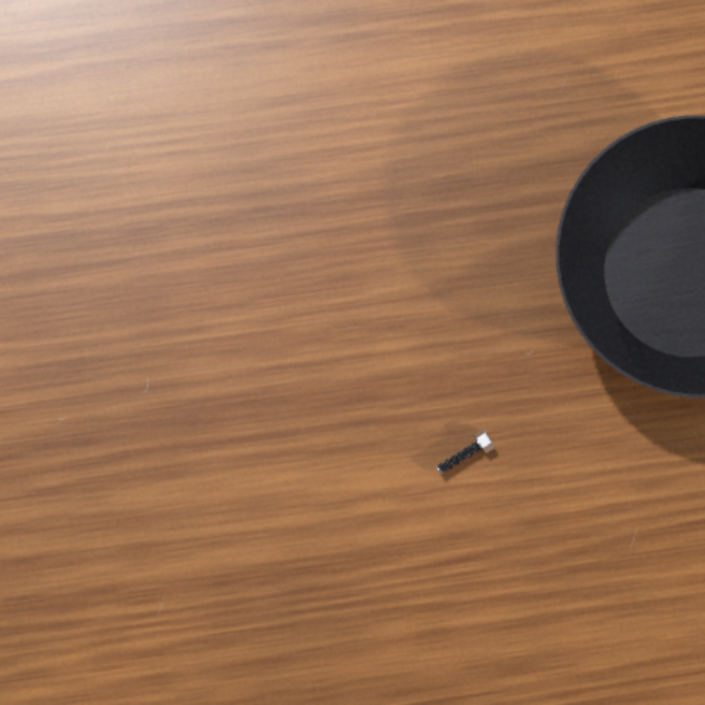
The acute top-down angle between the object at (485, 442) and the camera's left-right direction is 32 deg.
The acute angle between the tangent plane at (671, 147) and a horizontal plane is 60 deg.
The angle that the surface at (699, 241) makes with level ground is 0 deg.
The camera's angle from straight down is 10 deg.
